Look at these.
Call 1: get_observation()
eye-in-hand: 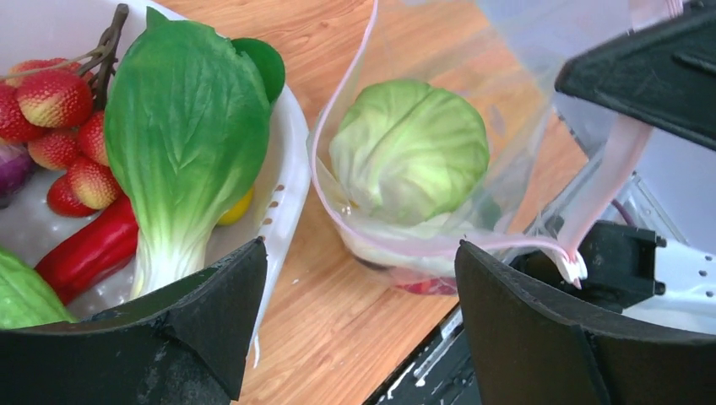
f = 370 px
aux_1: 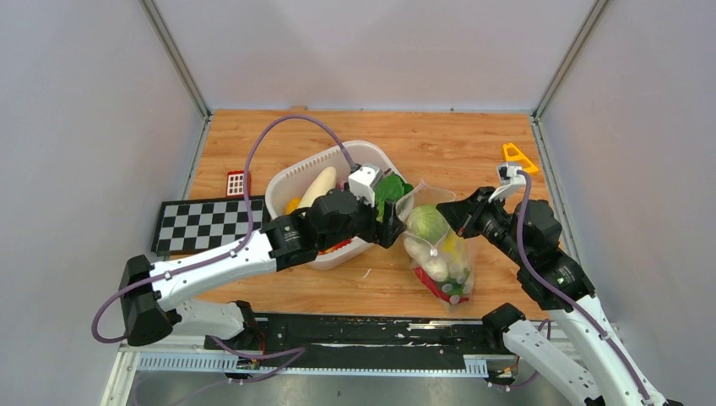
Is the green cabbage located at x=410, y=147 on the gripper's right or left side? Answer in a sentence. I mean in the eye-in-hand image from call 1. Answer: To line up with the green cabbage located at x=410, y=147, the gripper must shift right.
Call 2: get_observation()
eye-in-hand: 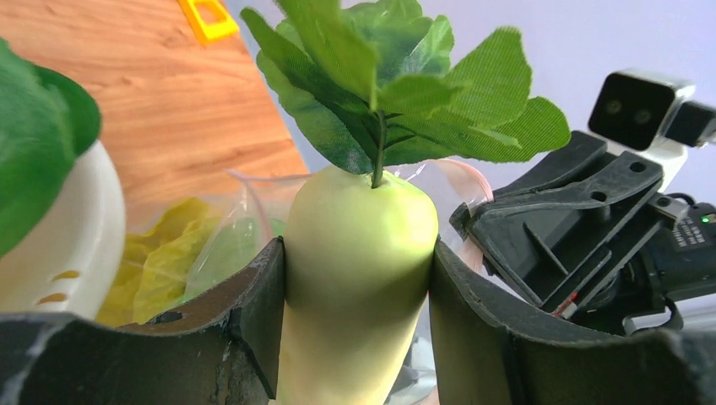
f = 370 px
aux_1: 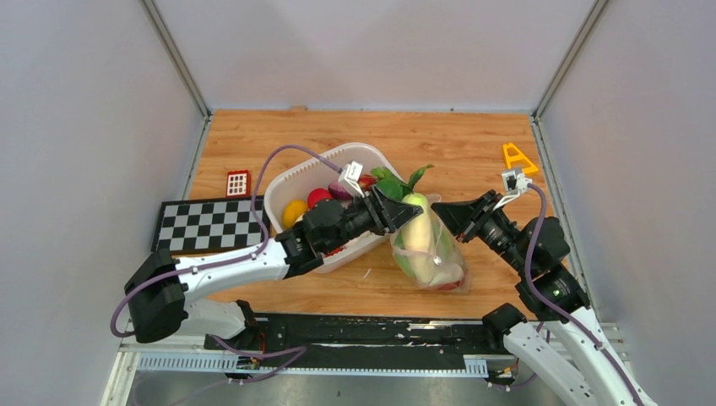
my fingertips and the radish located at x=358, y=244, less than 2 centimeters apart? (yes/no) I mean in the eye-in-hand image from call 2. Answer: no
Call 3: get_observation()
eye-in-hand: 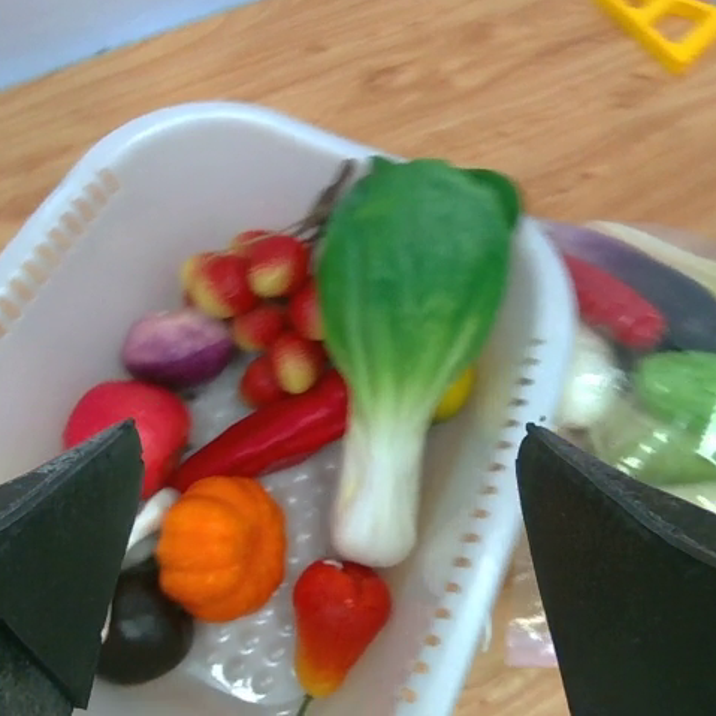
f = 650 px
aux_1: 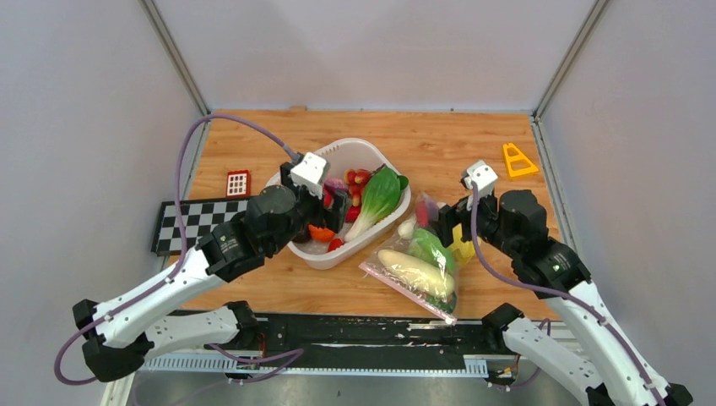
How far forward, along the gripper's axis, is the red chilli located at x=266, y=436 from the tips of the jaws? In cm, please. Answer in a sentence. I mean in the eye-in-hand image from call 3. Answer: The red chilli located at x=266, y=436 lies ahead of the gripper tips, along the gripper axis, by 14.1 centimeters.
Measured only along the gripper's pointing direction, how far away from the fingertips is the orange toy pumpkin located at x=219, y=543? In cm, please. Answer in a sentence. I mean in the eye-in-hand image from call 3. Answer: Depth-wise, along the approach, the orange toy pumpkin located at x=219, y=543 lies in front of the fingers by 6.3 centimeters.
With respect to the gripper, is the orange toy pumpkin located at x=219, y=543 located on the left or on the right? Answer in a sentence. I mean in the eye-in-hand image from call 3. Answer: Relative to the end effector, the orange toy pumpkin located at x=219, y=543 falls on the left.
